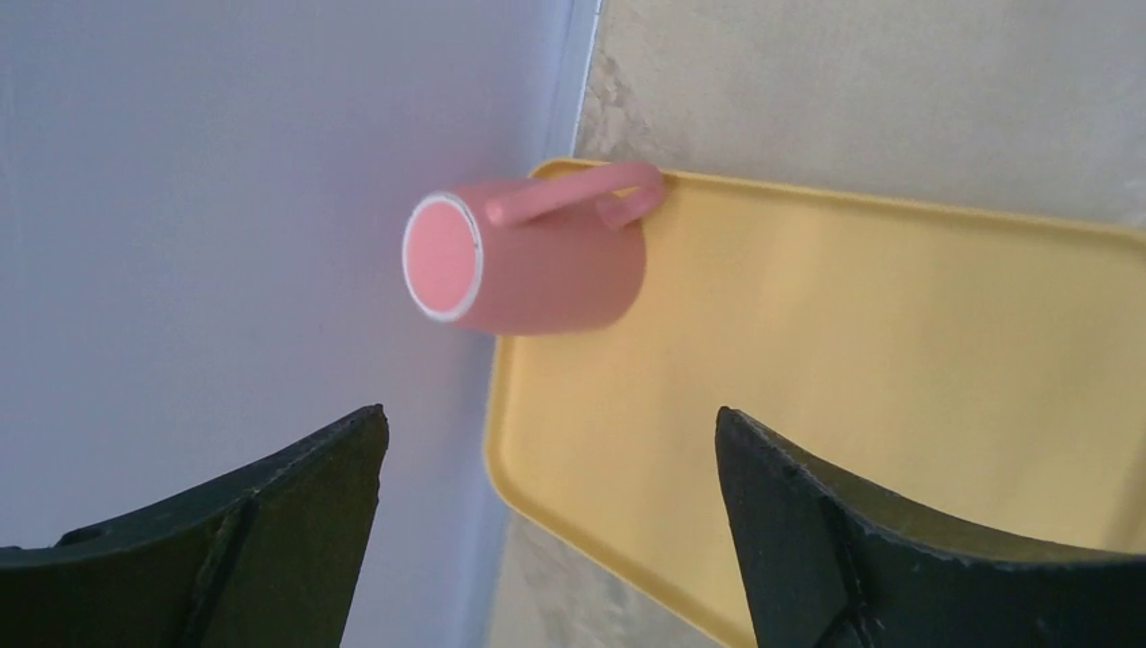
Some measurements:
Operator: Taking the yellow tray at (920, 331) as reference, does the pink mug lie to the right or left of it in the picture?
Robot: left
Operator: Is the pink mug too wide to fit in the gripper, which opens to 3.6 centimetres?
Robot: yes
